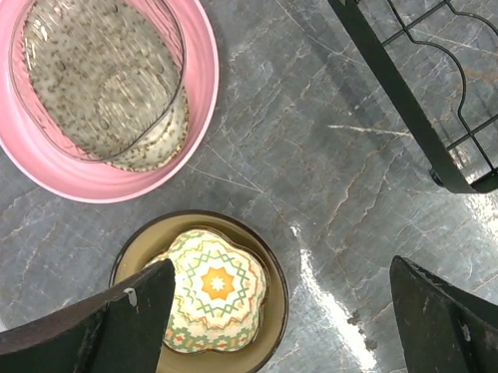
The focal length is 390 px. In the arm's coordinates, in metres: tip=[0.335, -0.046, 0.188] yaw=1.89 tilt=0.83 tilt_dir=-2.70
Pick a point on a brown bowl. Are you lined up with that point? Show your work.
Brown bowl: at (204, 371)
Where the gripper would land if lowered straight down: (313, 229)
Error right in the picture ≈ -0.075 m
Error up in the picture ≈ -0.099 m
Picture right, in the arm's axes = (cos(yaw), sin(yaw)) = (cos(1.89), sin(1.89)) = (-0.314, 0.949)
Picture up, in the arm's axes = (-sin(yaw), cos(yaw)) = (-0.949, -0.314)
Move = error right × picture right + error up × picture up = -0.075 × (-0.314, 0.949) + (-0.099) × (-0.949, -0.314) = (0.118, -0.040) m
New position = tip + move = (0.335, -0.046) + (0.118, -0.040) = (0.453, -0.086) m
Distance to move = √(0.118² + (-0.040)²) = 0.125 m
Lined up (within 0.02 m)? 0.125 ≥ 0.02, so no
